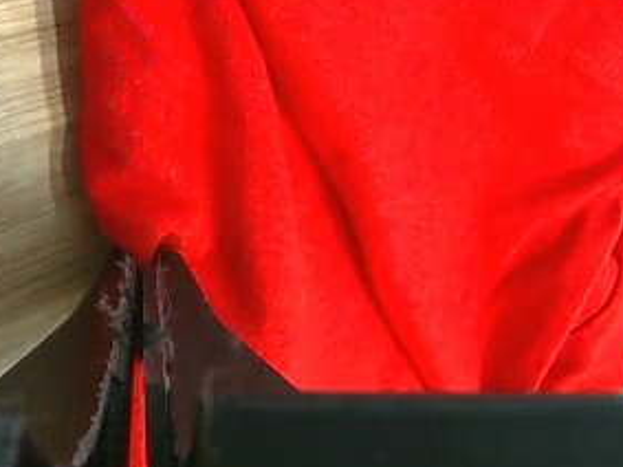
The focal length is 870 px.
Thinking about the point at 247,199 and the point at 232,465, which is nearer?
the point at 232,465

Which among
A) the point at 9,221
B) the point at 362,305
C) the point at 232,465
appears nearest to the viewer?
the point at 232,465

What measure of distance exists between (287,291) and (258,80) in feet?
0.133

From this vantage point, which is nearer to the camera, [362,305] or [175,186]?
[175,186]

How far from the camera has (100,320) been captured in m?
0.104

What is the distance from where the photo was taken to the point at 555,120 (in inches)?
8.67

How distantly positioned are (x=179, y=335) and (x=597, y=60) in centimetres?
15.2

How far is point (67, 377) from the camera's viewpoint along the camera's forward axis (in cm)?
8.6

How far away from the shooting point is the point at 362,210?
183 millimetres

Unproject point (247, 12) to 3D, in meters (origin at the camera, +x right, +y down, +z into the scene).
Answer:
(-0.011, -0.038, 0.146)

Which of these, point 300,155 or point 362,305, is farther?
point 362,305

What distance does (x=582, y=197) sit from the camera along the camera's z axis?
0.233m

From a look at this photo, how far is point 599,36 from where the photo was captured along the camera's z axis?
21.3cm

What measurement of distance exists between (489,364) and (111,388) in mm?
175

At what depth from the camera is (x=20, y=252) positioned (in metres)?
0.130

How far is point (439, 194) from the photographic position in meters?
0.206

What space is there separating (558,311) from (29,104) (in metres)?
0.165

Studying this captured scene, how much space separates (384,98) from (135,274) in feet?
0.241

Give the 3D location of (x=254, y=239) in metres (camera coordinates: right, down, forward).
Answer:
(-0.010, 0.001, 0.155)

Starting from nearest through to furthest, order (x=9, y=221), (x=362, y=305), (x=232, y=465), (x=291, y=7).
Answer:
(x=232, y=465)
(x=9, y=221)
(x=291, y=7)
(x=362, y=305)

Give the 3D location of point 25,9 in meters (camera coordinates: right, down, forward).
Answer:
(-0.040, -0.032, 0.116)

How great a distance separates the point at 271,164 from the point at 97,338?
63mm

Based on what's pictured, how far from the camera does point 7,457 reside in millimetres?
34
